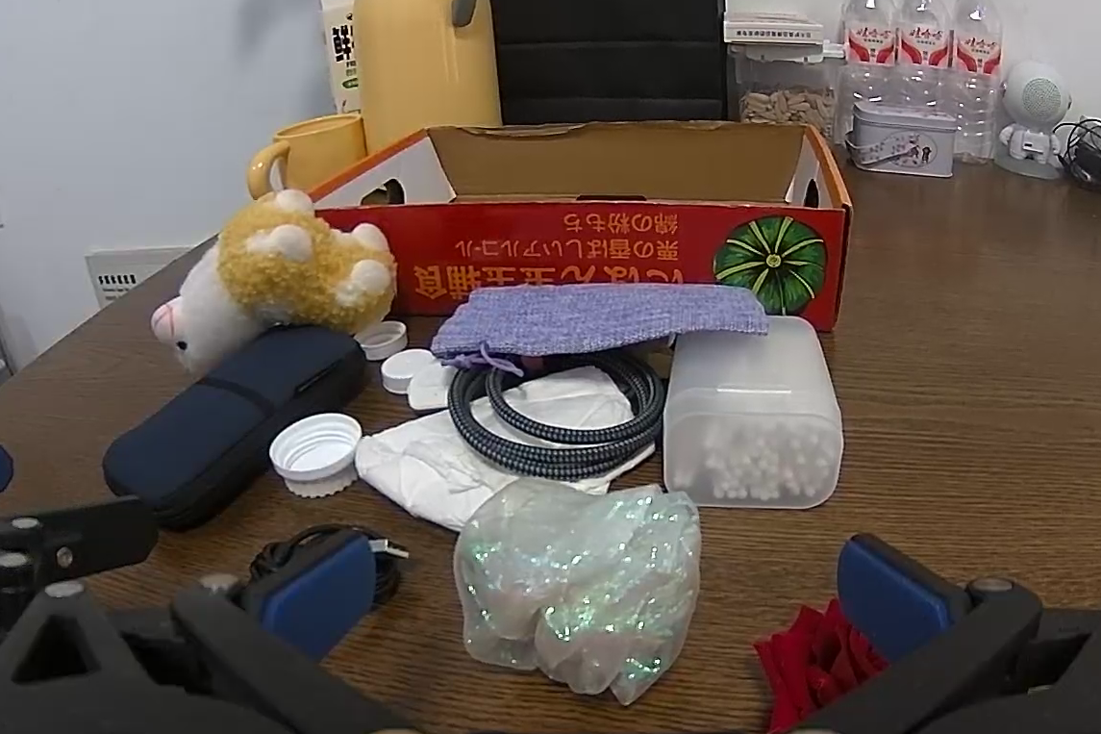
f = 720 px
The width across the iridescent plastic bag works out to 0.066 m.
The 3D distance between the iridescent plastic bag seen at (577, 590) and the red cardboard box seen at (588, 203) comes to 0.232 m.
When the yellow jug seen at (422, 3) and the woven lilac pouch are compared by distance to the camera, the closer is the woven lilac pouch.
